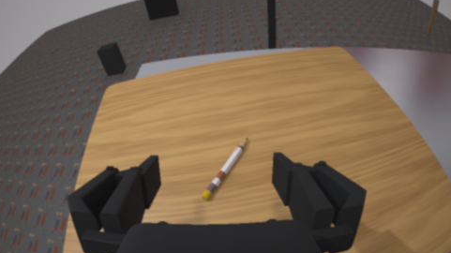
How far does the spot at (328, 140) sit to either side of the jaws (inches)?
Right: 5.9 inches.
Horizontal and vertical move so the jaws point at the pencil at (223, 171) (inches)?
Right: 0.4 inches; down: 1.8 inches.
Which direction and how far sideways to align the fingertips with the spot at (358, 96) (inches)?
Right: 9.4 inches.
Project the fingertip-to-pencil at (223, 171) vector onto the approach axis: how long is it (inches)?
Around 4.2 inches.
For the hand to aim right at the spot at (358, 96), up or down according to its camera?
Up.
